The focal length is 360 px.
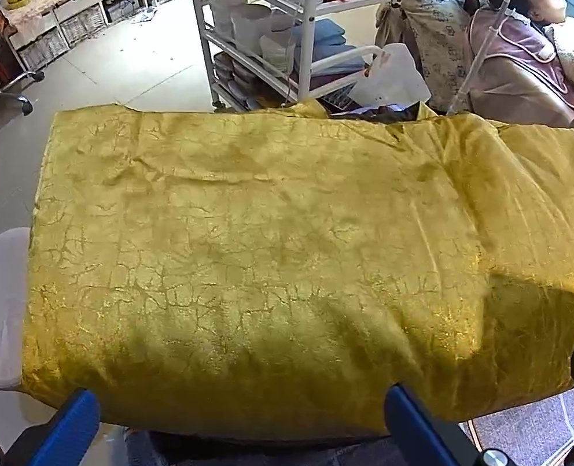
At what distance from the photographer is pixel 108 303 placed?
6.91 inches

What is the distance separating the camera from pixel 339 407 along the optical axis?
0.584 ft

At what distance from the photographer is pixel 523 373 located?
7.35 inches

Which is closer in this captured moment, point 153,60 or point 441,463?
point 441,463

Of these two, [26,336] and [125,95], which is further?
[125,95]

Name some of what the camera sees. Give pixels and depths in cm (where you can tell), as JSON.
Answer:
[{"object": "white trolley", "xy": [273, 10]}, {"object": "large golden-yellow garment", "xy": [302, 253], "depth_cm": 21.1}]

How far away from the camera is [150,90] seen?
148.4cm

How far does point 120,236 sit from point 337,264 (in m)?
0.132

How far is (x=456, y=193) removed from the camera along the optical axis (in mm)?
248

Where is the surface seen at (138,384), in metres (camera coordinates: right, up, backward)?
(-0.079, -0.080, -0.164)

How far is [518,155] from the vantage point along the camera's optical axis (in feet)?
0.909

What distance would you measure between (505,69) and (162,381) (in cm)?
108.5

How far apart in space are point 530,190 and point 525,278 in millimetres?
82

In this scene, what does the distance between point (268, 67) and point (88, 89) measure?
1157 millimetres

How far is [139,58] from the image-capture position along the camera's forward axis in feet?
5.308

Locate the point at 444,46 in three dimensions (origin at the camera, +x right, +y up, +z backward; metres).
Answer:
(0.544, 0.644, -0.999)

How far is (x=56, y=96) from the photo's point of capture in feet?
4.893

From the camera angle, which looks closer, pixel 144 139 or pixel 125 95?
pixel 144 139
